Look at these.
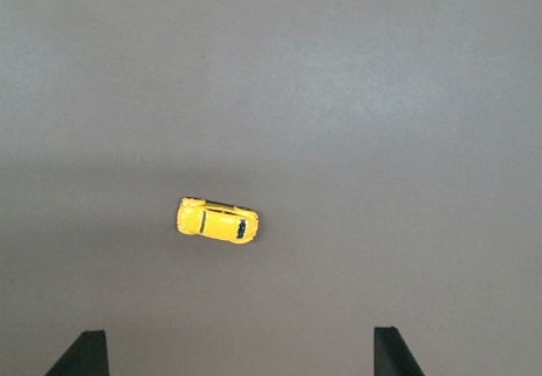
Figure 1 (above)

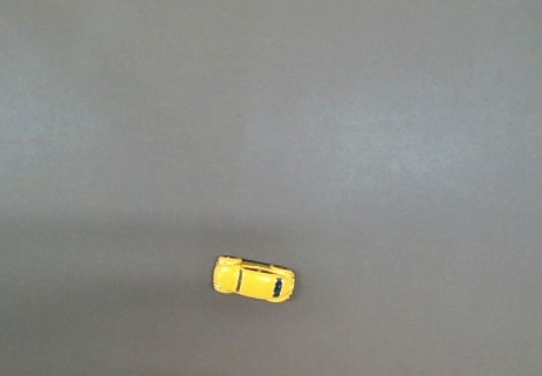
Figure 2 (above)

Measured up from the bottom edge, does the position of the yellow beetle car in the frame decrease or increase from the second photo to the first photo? increase
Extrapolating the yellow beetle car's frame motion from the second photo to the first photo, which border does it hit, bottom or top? top
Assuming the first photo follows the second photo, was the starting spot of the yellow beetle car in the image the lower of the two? yes
